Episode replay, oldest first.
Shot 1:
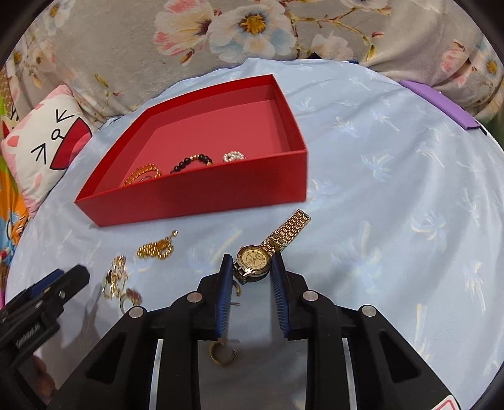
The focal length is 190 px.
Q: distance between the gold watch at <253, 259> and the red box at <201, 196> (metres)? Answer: approx. 0.063 metres
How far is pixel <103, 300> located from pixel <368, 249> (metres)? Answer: approx. 0.225 metres
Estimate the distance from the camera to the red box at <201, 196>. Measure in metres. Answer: approx. 0.147 metres
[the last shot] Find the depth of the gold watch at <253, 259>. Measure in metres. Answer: approx. 0.121 metres
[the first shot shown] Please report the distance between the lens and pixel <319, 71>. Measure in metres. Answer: approx. 0.325 metres
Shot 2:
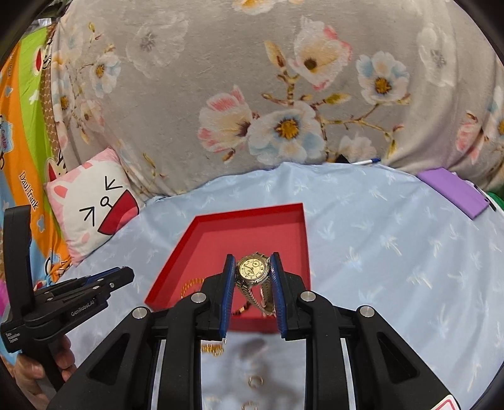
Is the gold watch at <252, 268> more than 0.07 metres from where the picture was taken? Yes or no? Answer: yes
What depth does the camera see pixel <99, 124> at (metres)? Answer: approx. 0.514 metres
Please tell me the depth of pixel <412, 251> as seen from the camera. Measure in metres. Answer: approx. 0.252 metres
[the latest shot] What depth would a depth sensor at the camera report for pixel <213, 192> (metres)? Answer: approx. 0.602 metres
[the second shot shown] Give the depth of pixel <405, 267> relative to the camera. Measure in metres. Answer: approx. 0.234 metres
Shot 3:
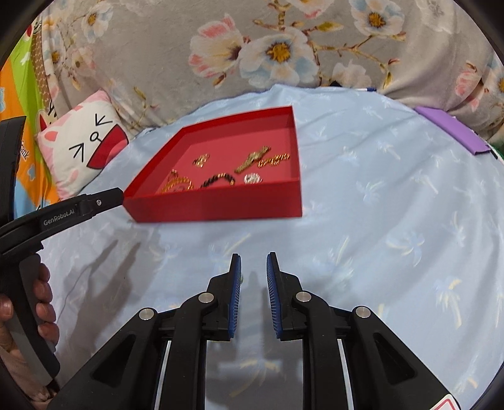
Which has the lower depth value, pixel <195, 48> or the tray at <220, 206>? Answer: the tray at <220, 206>
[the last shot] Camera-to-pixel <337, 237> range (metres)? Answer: approx. 0.172 metres
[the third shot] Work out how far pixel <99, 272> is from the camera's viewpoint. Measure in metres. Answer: approx. 0.203 metres
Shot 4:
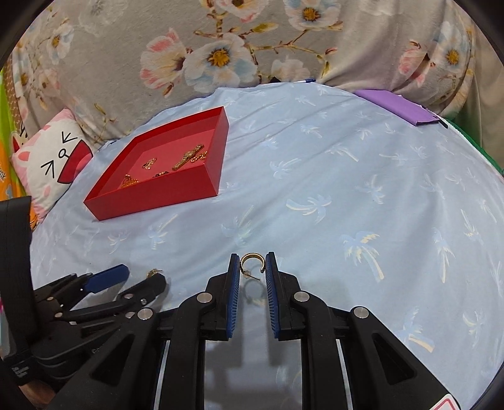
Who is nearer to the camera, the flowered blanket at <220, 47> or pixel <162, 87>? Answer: the flowered blanket at <220, 47>
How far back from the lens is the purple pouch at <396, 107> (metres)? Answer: approx. 0.365 metres
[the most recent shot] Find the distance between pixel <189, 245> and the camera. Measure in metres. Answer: approx. 0.197 metres
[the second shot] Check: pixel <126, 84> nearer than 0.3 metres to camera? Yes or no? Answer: no
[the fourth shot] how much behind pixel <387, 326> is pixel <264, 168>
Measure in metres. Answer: approx. 0.165 metres
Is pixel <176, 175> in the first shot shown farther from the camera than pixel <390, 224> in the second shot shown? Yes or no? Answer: no
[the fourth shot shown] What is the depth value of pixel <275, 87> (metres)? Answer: approx. 0.462 metres
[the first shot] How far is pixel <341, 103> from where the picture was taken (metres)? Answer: approx. 0.265 metres
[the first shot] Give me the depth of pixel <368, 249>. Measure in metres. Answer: approx. 0.118 metres
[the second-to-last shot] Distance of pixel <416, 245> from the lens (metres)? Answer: approx. 0.138 metres
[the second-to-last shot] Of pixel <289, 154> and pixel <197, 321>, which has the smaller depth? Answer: pixel <197, 321>
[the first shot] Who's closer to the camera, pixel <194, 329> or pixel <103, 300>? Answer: pixel <194, 329>
